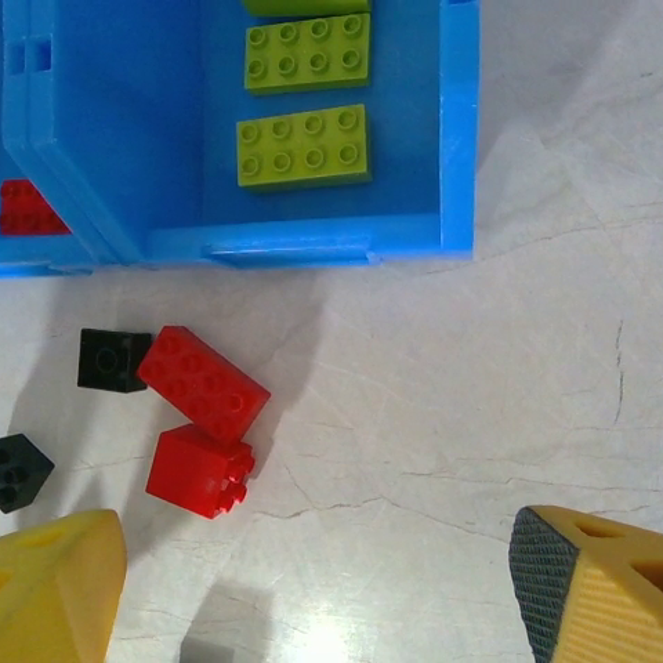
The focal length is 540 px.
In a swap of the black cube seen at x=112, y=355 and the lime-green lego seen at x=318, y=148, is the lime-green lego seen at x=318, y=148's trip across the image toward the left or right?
Left

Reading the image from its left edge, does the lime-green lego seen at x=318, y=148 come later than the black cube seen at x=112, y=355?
Yes

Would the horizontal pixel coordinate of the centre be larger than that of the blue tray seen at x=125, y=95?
Yes

